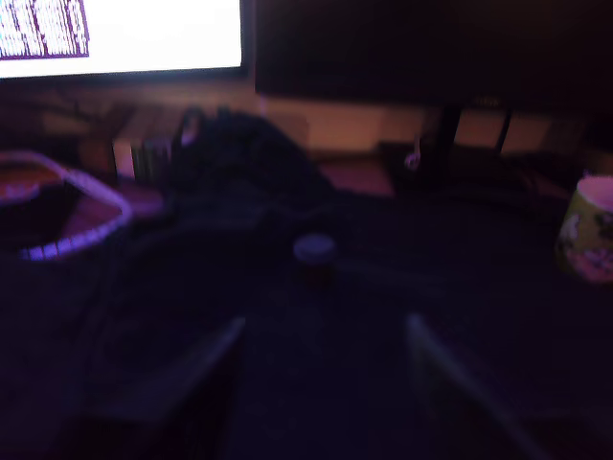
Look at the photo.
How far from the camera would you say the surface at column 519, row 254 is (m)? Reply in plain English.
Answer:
The surface at column 519, row 254 sits about 0.43 m away.
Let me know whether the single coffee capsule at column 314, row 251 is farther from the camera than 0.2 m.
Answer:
yes
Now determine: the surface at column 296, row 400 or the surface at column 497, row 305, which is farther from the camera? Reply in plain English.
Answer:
The farther one is the surface at column 497, row 305.
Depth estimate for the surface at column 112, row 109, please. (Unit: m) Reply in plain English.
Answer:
I'd say 0.56 m.
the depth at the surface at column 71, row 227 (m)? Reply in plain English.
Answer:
Its depth is about 0.42 m.
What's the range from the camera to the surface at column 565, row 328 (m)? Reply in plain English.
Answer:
Approximately 0.35 m.
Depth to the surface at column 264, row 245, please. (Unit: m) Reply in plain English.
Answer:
Its depth is about 0.39 m.
